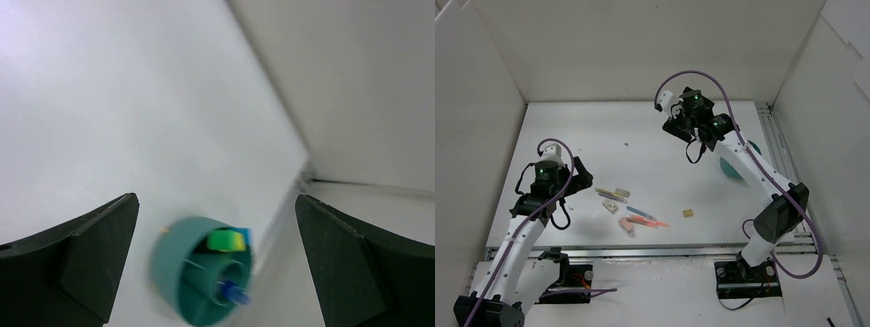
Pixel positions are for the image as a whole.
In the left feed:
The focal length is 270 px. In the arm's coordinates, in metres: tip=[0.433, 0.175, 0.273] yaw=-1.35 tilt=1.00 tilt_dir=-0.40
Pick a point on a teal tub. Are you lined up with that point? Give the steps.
Teal tub: at (166, 263)
Spot straight below the gripper: (79, 163)
Offset right in the image ≈ 0.093 m
Offset up in the image ≈ -0.146 m
Image right, in the arm's axes = (cos(yaw), sin(yaw)) = (cos(-1.35), sin(-1.35)) = (0.219, -0.976)
Image up, in the arm's axes = (-sin(yaw), cos(yaw)) = (0.976, 0.219)
Move = offset right × image right + offset up × image up = 0.093 × (0.219, -0.976) + (-0.146) × (0.976, 0.219) = (-0.122, -0.123) m
Goal = tip + move = (0.433, 0.175) + (-0.122, -0.123) = (0.311, 0.052) m
Length of the move = √((-0.122)² + (-0.123)²) = 0.173 m
Lined up (within 0.02 m)? 0.173 ≥ 0.02, so no
